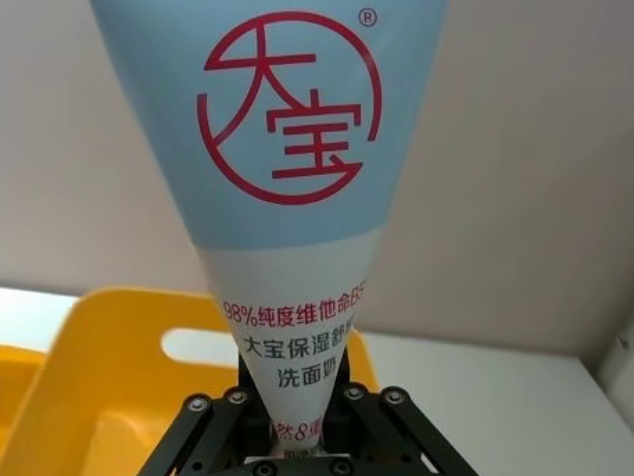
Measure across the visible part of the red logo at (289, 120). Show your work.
Real size ≈ 3.7 cm
Edges: (289, 11), (289, 204)
Size in pixels = 204 - 11 = 193 px
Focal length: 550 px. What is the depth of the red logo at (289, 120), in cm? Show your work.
Depth = focal length * real size / size in pixels = 550 * 3.7 / 193 = 10.5 cm
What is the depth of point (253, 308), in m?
0.128
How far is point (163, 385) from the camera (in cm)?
42.8
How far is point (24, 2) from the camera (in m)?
0.381
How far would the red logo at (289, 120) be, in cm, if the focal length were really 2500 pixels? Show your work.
Depth = focal length * real size / size in pixels = 2500 * 3.7 / 193 = 47.9 cm
